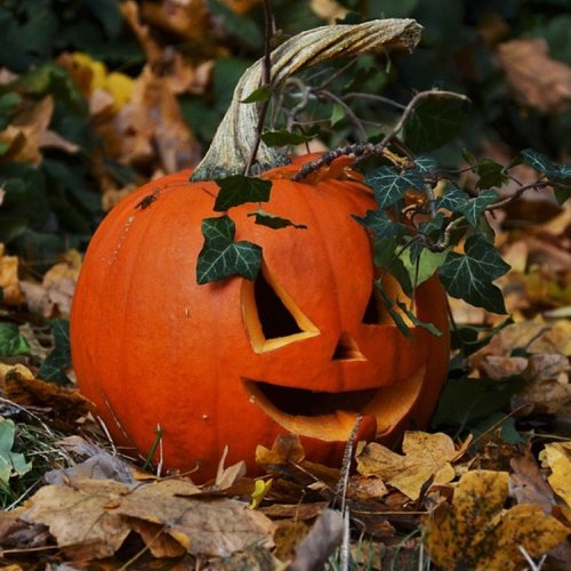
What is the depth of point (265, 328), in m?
1.499
